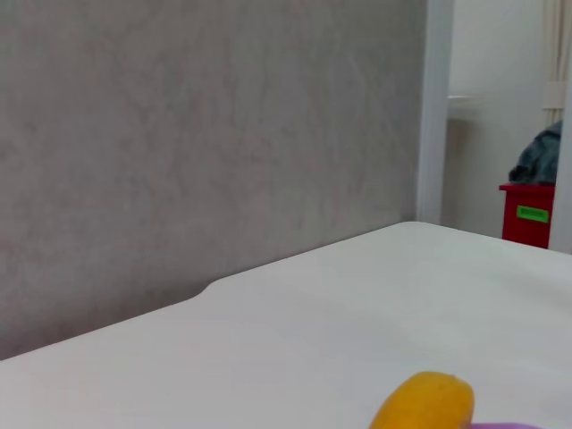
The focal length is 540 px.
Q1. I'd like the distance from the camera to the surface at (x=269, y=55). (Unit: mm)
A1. 601 millimetres

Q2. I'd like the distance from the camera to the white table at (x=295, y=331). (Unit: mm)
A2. 496 millimetres

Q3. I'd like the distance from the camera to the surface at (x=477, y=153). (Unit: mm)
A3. 1771 millimetres

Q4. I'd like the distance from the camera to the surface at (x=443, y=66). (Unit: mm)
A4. 803 millimetres

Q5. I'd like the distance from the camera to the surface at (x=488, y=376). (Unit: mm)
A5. 416 millimetres

